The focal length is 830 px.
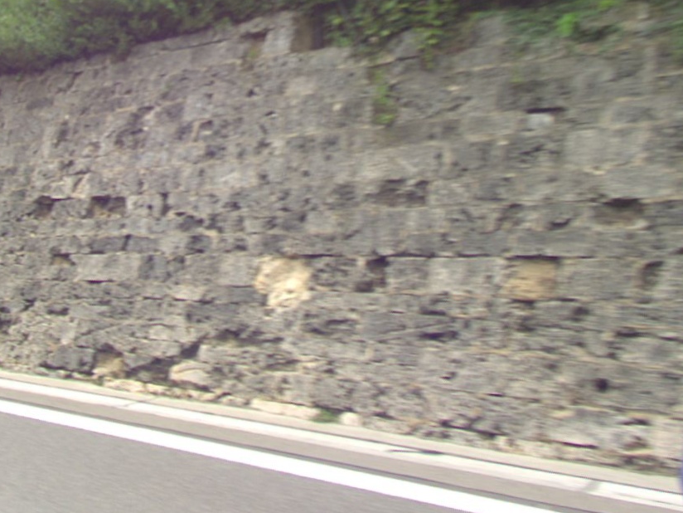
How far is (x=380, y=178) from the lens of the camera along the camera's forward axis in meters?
7.51

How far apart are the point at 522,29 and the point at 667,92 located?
51.6 inches

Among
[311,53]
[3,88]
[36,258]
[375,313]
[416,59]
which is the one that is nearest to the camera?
[375,313]

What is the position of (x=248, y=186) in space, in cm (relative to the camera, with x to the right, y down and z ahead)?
(-93, -68, 823)

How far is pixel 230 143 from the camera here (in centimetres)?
854

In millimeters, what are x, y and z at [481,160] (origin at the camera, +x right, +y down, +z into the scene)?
(1107, -761, 7080)

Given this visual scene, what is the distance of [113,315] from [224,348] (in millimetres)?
1605

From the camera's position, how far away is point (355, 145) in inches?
306

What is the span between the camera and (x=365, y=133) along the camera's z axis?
773cm

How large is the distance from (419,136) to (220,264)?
2.22 metres

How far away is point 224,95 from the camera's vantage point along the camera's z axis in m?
8.88

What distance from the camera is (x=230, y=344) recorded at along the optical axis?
775 centimetres

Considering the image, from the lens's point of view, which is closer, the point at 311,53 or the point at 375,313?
the point at 375,313

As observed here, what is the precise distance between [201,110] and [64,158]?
7.22 feet

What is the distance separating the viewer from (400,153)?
7.49 metres

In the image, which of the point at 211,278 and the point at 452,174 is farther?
the point at 211,278

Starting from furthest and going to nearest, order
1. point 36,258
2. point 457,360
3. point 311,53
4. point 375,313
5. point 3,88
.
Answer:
1. point 3,88
2. point 36,258
3. point 311,53
4. point 375,313
5. point 457,360

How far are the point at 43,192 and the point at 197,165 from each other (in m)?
2.52

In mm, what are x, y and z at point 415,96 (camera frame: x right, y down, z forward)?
(635, -1380, 7572)

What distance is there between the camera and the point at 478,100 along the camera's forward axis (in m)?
7.32

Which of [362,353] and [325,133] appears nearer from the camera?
[362,353]

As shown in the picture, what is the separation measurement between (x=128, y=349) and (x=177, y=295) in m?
0.75

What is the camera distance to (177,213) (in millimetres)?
8615
